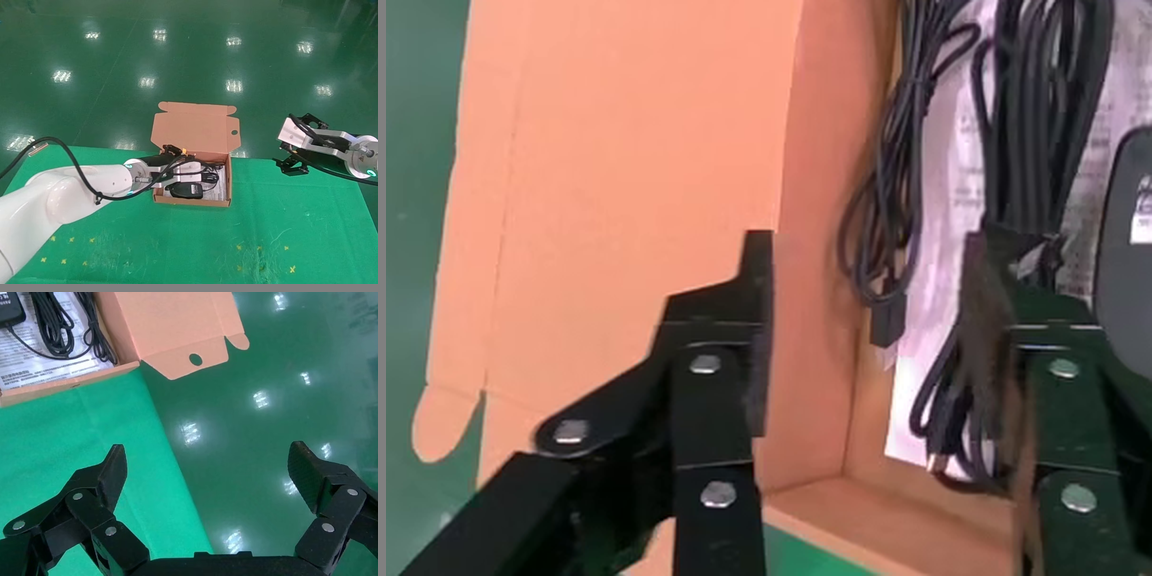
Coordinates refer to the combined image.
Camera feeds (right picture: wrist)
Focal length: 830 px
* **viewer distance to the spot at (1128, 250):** 21.9 centimetres
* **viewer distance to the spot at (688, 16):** 32.5 centimetres
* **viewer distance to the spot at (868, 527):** 27.4 centimetres
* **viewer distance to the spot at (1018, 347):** 12.4 centimetres
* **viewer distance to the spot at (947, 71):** 28.2 centimetres
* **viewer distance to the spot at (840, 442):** 31.8 centimetres
